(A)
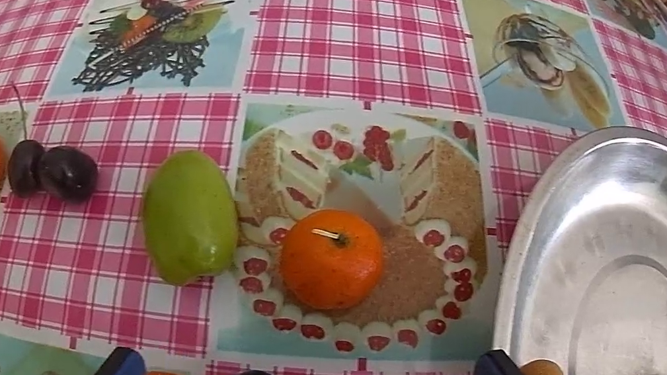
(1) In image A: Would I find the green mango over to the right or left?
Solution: left
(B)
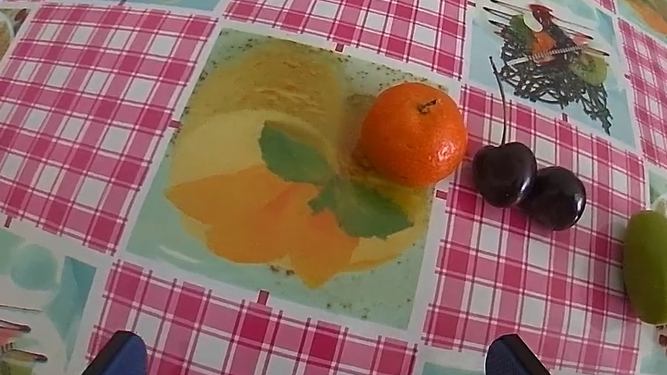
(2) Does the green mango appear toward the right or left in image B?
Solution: right
